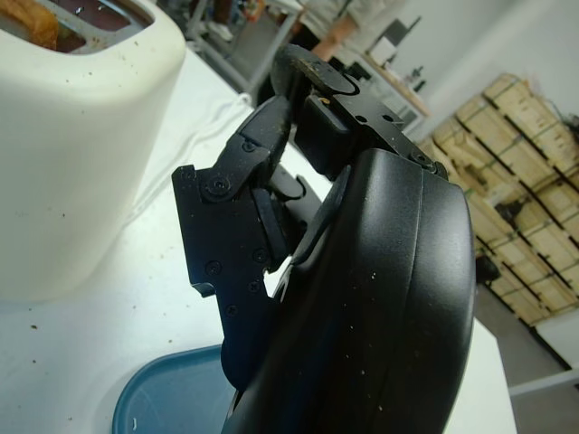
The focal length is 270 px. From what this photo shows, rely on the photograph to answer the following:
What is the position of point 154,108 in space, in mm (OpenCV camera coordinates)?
(-59, -49, 129)

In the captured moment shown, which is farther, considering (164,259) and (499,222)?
(499,222)

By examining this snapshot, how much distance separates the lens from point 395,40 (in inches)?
108.17

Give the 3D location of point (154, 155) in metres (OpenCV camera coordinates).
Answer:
(-0.138, -0.063, 0.298)

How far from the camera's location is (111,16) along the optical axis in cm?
13.2

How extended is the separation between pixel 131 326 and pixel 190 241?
0.523ft

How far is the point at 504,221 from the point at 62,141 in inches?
110.74

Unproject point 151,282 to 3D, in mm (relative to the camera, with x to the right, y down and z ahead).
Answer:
(-103, 57, 219)

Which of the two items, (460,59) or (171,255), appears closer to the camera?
(171,255)

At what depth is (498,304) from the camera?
91.47 inches

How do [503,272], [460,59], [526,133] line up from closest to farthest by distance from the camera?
[526,133]
[503,272]
[460,59]

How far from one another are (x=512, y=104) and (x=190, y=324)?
2657 mm

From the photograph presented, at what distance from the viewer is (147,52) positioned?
113 mm

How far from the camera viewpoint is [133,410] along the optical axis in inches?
6.36

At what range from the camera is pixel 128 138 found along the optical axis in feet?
0.389

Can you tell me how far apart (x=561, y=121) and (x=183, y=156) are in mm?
2665

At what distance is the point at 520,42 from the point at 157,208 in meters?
3.366

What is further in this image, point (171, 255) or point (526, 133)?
point (526, 133)

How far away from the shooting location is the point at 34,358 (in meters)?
0.153

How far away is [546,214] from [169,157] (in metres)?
2.748

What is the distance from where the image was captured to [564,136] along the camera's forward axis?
1867 mm

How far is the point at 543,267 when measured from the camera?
2116 mm

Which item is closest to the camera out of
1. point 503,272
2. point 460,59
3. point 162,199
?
point 162,199
